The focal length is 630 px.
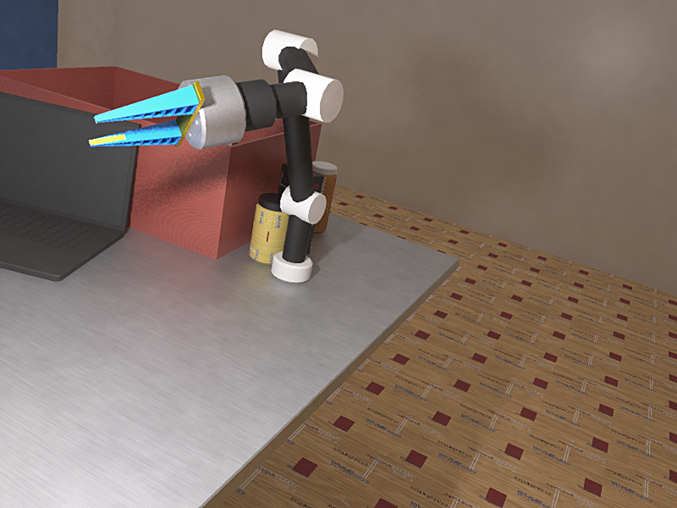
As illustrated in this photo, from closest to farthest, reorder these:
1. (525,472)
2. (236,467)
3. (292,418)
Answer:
(236,467)
(292,418)
(525,472)

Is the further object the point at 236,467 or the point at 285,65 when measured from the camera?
the point at 285,65

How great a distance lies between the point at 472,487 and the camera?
6.080 ft

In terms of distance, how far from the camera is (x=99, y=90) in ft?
5.27

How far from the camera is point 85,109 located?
1216 millimetres

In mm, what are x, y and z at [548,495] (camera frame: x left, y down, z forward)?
(-628, 722, 1884)

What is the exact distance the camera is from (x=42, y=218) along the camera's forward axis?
3.903 feet

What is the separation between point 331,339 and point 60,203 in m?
0.61

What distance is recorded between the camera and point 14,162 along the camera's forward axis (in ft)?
3.95

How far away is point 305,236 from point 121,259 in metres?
0.33

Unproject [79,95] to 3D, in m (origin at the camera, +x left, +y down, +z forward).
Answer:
(0.637, -0.390, 1.549)

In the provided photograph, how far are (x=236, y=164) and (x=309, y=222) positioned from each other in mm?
174

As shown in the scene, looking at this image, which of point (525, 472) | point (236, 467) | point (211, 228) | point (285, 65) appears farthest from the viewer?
point (525, 472)

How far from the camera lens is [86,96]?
157.4cm

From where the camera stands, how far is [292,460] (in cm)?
181.1

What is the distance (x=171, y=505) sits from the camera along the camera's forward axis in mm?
642

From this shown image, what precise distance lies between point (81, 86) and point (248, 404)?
3.541ft

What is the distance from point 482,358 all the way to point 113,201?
1788 millimetres

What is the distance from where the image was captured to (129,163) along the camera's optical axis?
1177mm

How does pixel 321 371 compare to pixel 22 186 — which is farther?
pixel 22 186

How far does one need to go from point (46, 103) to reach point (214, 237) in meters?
0.40

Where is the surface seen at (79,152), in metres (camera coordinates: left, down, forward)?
(0.487, -0.190, 1.185)
